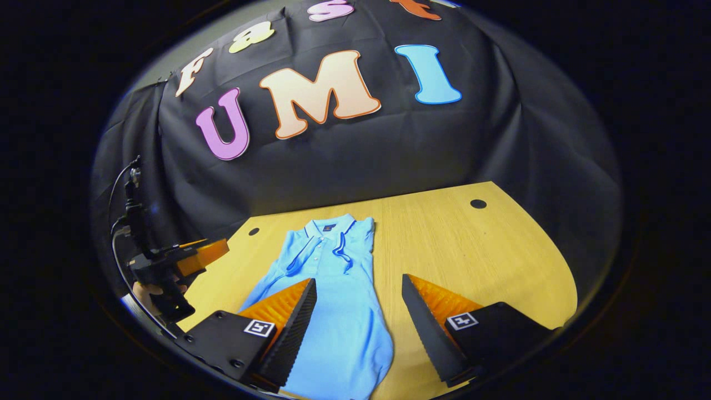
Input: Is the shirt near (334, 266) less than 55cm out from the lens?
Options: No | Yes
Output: Yes
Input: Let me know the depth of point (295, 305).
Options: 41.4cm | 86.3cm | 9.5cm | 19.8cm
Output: 9.5cm
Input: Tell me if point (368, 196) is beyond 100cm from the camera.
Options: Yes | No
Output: No
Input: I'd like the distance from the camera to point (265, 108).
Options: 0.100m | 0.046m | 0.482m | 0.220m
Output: 0.482m
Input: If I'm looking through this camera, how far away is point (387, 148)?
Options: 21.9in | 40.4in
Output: 21.9in
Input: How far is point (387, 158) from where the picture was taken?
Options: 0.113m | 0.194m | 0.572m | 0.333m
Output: 0.572m
